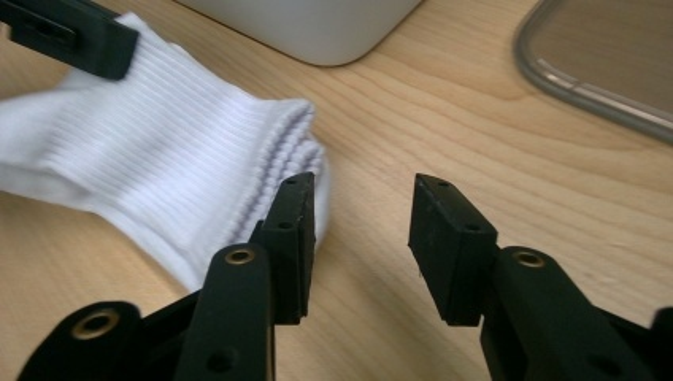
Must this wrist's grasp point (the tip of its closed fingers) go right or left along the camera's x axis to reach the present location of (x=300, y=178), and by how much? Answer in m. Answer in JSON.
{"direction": "left", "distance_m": 0.019}

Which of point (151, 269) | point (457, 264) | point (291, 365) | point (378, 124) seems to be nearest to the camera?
point (457, 264)

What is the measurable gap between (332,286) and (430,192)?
0.064m

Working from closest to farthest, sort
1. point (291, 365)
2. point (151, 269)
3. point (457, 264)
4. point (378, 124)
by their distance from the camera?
point (457, 264), point (291, 365), point (151, 269), point (378, 124)

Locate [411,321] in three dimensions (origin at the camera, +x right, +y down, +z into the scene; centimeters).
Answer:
(2.8, 4.8, 12.5)

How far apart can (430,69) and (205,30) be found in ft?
0.489

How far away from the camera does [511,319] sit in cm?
6.1

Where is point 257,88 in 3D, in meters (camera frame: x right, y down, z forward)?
(-0.044, -0.057, 0.193)

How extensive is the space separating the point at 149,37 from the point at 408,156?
0.126 meters

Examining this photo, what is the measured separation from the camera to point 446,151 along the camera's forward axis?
0.156 m

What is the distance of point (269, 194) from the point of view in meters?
0.128

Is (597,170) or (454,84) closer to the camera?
(597,170)

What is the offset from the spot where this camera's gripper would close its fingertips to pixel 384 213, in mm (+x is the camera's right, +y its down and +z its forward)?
(12, 3, 34)

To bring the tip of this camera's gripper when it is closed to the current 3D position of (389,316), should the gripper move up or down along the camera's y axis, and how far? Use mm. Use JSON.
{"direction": "down", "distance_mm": 40}

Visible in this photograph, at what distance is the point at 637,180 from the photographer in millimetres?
137

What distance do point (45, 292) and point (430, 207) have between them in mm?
166

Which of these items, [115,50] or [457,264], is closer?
[457,264]

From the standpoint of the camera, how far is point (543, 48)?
0.176 metres

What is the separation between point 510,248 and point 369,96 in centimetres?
12.4

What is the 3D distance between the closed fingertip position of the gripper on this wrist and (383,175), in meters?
0.047

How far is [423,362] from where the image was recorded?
0.118 metres

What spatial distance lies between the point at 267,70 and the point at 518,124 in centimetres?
13.6

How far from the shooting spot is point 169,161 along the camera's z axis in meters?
0.152

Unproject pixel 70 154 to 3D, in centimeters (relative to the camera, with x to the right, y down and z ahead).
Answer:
(-10.8, -1.4, 14.0)

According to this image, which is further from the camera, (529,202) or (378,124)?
(378,124)

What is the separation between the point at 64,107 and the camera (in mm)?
140

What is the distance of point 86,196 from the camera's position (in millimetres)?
152
